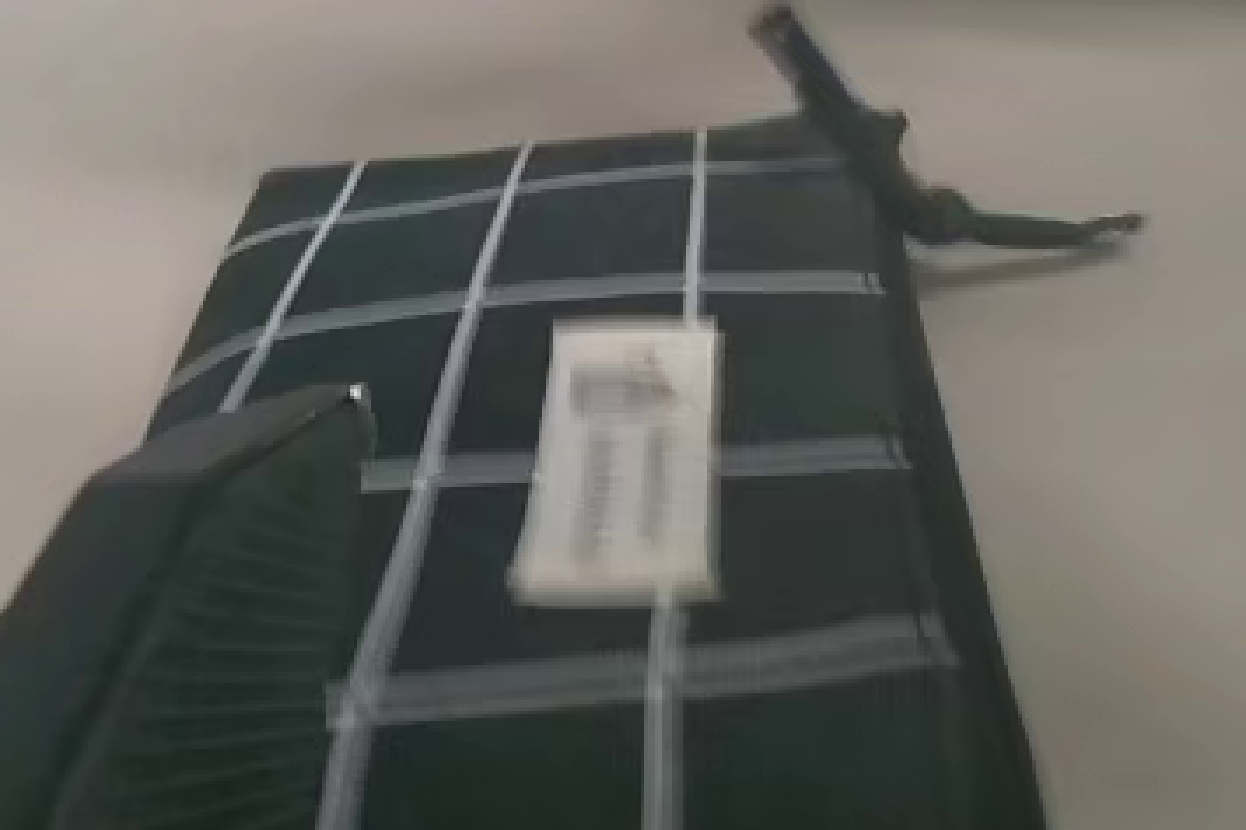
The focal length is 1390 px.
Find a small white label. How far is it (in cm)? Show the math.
Pixel: (617, 530)
Endpoints: (537, 461), (711, 466)
Apparent size = sqrt((711 - 537)^2 + (466 - 461)^2) = 174 px
Real size ≈ 2.5 cm
Depth = focal length * real size / apparent size = 1390 * 2.5 / 174 = 20.0 cm
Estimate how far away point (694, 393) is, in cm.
20.6
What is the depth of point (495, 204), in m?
0.26
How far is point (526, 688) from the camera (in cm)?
16.4
